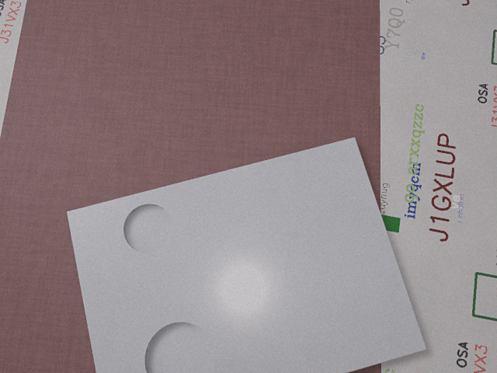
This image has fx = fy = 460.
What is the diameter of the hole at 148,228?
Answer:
0.04 metres.
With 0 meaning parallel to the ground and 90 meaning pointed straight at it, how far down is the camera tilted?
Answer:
77°.
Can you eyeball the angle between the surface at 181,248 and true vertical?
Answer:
90°.
